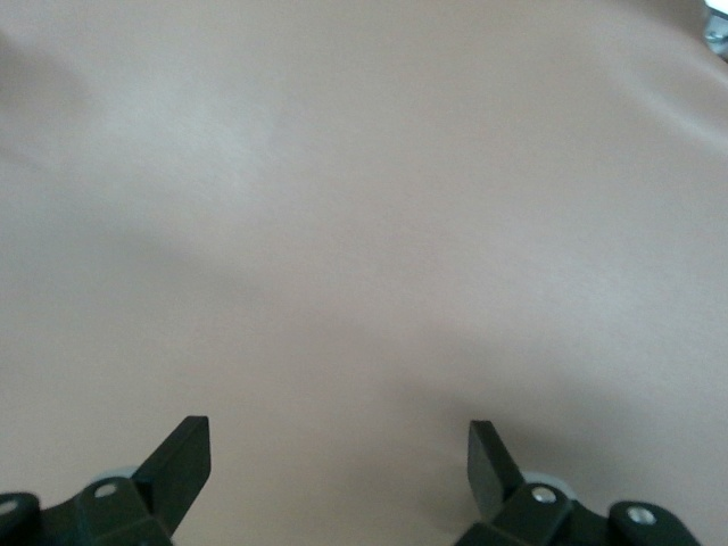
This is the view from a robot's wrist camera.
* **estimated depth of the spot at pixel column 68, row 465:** 51.4cm
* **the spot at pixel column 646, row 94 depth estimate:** 45.0cm
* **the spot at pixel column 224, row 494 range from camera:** 51.0cm
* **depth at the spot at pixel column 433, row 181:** 47.0cm
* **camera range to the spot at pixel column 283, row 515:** 51.1cm
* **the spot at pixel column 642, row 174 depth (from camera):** 45.9cm
